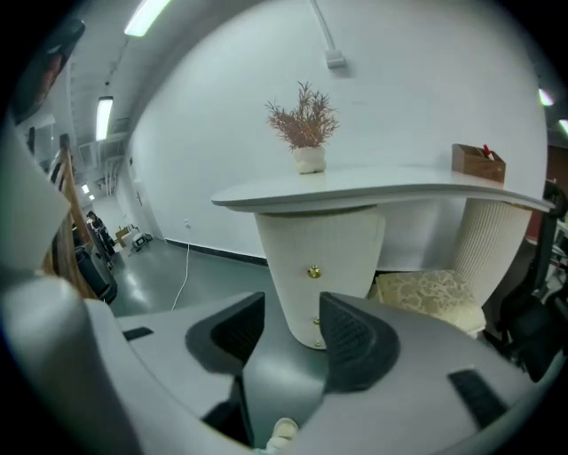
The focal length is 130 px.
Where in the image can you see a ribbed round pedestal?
[323,258]

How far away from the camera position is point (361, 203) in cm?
13.6

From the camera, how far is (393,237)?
2.184 ft

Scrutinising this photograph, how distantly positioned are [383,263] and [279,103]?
1.155m

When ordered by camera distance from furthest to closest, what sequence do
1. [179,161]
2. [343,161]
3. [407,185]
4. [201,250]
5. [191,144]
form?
[201,250]
[179,161]
[191,144]
[343,161]
[407,185]

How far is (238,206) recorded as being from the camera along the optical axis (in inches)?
6.64

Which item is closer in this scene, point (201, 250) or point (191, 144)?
point (191, 144)

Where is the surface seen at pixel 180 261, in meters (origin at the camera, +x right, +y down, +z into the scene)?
(-1.316, 0.429, 1.351)

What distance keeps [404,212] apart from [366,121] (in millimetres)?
511

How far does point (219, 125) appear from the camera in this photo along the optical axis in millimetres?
741

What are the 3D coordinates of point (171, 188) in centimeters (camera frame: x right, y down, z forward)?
(-136.0, -44.3, 124.1)

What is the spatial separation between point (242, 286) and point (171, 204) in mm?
1409

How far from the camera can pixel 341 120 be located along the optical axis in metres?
0.532

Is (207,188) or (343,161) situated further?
(207,188)

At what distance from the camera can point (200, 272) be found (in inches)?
45.61

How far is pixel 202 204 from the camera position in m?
1.130

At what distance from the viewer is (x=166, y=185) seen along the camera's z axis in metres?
1.263

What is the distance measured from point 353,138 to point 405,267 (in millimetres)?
867
